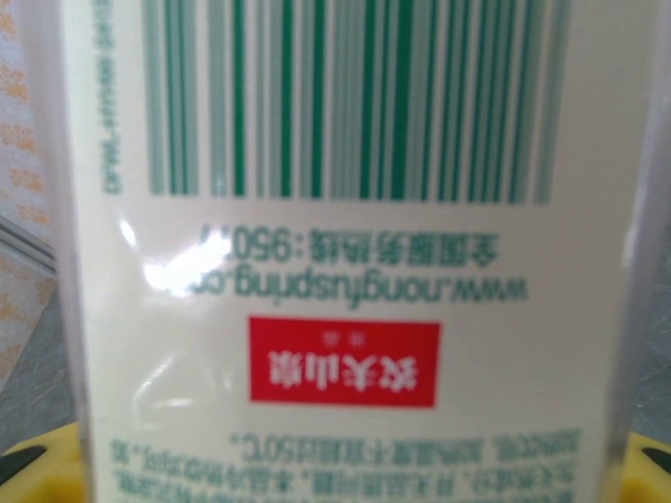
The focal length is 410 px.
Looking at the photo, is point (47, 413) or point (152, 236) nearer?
point (152, 236)

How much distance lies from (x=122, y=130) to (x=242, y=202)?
0.054ft

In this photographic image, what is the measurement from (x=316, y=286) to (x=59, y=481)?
4.5 centimetres

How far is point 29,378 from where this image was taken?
61.5 centimetres

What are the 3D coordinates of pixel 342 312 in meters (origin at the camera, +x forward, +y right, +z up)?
(0.047, 0.000, -0.007)

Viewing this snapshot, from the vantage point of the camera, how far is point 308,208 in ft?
0.152

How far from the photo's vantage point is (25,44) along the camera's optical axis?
0.468 meters

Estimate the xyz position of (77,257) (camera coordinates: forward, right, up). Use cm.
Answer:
(4.9, -3.1, -0.1)

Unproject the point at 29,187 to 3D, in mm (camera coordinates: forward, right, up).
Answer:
(657, -502, 99)

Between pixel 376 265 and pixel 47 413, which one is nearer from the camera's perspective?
pixel 376 265

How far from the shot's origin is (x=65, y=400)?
0.555 metres

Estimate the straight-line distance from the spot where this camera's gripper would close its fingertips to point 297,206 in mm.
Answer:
62

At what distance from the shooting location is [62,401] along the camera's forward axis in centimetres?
55.6

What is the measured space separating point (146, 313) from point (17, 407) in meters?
0.732

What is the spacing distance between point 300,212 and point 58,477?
1.97 inches

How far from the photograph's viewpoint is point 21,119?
1.812 ft

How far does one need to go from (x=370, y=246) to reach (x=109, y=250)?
0.103 ft

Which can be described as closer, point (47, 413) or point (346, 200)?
point (346, 200)

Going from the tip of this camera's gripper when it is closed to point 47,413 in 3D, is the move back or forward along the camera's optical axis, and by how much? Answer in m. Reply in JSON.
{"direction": "forward", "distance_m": 0.463}

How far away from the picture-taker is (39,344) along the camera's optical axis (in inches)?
25.85

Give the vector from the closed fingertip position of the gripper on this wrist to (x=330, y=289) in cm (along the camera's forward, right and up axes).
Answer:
(-4.6, -0.1, 3.0)

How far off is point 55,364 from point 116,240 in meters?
0.714

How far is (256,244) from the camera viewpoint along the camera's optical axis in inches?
1.86

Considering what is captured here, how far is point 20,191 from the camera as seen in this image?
667 mm
